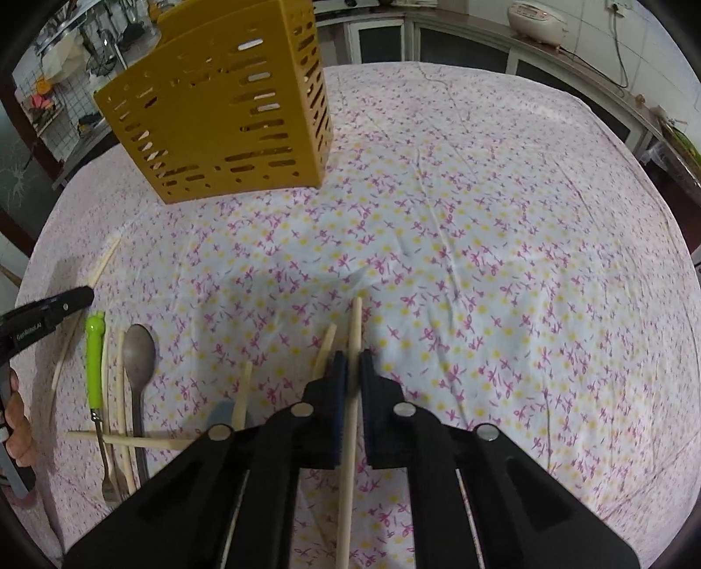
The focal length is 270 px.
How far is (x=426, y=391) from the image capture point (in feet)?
0.382

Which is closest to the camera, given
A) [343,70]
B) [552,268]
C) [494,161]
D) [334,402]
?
[334,402]

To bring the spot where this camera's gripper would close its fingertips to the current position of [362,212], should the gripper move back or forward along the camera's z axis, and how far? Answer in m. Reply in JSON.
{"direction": "forward", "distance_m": 0.036}

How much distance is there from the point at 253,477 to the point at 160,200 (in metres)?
0.254

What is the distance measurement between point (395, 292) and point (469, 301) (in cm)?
4.0

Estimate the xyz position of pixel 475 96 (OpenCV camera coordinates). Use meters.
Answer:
(0.144, -0.222, 0.230)

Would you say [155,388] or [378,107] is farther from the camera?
[378,107]

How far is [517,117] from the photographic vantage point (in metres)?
0.211

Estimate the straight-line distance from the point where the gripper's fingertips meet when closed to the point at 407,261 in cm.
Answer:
6.2

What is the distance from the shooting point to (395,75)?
10.20 inches

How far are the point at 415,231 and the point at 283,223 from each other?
0.271 ft

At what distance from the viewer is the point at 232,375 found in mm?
128

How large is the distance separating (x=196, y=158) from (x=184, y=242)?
63mm

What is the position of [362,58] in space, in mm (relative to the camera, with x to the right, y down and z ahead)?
(46, -977, 843)

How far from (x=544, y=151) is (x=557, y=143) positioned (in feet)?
0.131

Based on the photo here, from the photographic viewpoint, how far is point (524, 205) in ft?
0.514

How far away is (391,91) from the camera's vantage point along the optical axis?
23.7 centimetres

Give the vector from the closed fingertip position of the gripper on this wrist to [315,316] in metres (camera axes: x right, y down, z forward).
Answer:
(-0.019, -0.021, 0.009)

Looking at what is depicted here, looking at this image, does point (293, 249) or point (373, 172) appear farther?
point (373, 172)

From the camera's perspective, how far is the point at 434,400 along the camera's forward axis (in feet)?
0.375

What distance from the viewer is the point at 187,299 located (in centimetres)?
15.0

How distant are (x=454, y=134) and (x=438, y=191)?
8.0 cm

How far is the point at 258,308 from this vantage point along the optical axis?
14.3cm

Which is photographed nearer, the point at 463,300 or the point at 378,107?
the point at 463,300

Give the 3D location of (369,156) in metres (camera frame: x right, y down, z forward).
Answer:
(0.014, -0.100, 0.189)

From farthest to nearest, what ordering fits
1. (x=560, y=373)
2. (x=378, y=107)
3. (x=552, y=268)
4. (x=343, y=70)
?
(x=343, y=70) > (x=378, y=107) > (x=552, y=268) > (x=560, y=373)

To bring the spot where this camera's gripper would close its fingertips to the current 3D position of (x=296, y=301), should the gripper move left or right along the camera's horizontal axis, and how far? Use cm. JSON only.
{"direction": "left", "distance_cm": 3.0}
